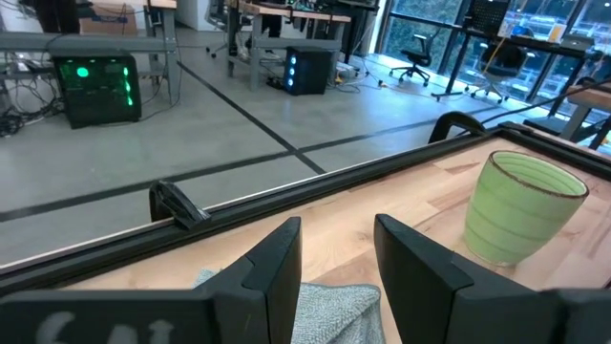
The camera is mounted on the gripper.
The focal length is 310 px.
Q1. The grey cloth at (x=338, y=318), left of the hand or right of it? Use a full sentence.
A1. The side of the gripper that the grey cloth at (x=338, y=318) is on is the right.

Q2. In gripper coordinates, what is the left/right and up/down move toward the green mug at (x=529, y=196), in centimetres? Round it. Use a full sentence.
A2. The gripper should go 19 centimetres to the right and 6 centimetres down.

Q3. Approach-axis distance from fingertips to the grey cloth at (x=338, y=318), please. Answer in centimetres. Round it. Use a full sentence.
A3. Moving straight along its axis, the tool tip reaches the level of the grey cloth at (x=338, y=318) after 8 centimetres.

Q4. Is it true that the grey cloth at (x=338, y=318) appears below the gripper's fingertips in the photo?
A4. Yes.

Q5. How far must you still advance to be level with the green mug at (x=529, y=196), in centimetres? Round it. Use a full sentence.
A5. Depth-wise, along the approach, the green mug at (x=529, y=196) lies in front of the fingers by 16 centimetres.

